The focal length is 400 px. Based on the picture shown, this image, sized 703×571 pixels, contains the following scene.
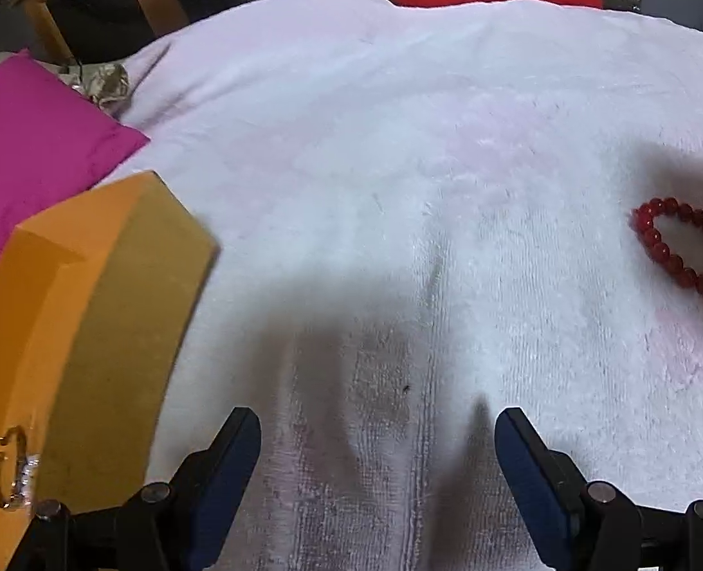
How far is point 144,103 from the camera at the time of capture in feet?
1.658

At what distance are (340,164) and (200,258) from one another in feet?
0.357

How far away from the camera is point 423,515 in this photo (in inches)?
4.58

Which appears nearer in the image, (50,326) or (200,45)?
(50,326)

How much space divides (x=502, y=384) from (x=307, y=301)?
0.322 ft

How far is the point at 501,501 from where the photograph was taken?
0.111m

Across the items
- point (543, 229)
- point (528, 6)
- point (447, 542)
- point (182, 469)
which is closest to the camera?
point (182, 469)

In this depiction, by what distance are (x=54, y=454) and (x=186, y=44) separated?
605mm

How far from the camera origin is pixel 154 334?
172 mm

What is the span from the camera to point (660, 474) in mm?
95

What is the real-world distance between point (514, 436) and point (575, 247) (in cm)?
10.9

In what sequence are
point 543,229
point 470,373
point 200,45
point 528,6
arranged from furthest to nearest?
1. point 200,45
2. point 528,6
3. point 543,229
4. point 470,373

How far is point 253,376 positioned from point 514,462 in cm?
11.8

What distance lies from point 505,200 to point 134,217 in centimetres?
18.3

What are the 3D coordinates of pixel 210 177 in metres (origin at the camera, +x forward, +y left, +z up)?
(0.297, 0.114, 0.088)

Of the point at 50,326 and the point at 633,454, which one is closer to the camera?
the point at 633,454

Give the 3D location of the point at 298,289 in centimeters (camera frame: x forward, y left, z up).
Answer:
(19.5, 2.7, -0.2)

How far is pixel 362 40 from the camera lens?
17.19 inches

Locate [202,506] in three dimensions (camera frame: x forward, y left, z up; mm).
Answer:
(72, 33, -47)

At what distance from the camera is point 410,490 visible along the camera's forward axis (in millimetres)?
123

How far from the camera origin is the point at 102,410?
0.451ft

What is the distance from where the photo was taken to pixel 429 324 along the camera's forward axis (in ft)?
0.530

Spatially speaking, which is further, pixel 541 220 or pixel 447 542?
pixel 541 220
